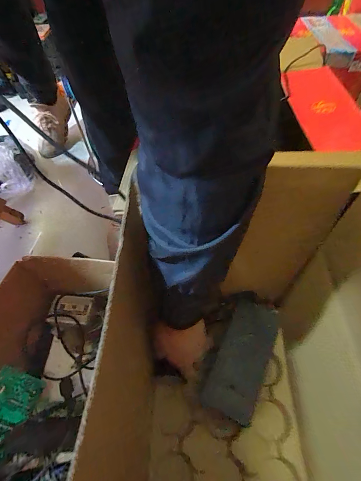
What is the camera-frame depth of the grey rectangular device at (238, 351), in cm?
49.7
